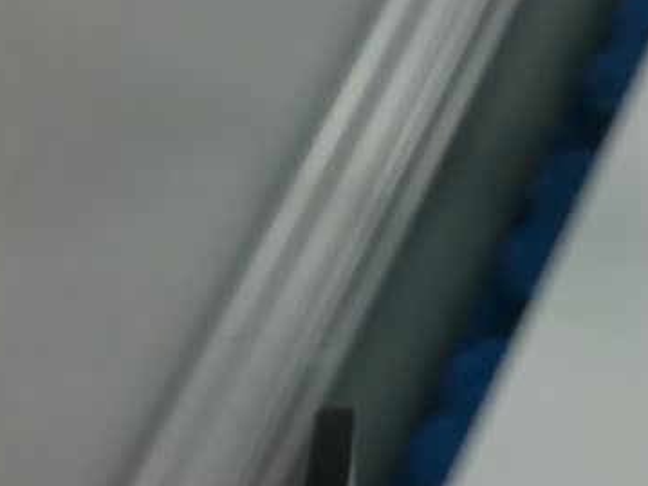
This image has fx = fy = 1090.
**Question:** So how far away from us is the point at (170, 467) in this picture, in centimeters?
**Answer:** I'd say 55.2 cm.

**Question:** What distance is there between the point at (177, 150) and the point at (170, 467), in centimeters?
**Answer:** I get 15.8 cm.

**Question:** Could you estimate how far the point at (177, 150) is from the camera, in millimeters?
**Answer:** It's about 522 mm away.

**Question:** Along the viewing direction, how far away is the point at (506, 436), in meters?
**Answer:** The camera is 0.503 m from the point at (506, 436).

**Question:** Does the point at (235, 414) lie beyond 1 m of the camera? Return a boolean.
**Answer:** false

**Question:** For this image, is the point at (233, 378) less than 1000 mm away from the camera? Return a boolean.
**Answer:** true

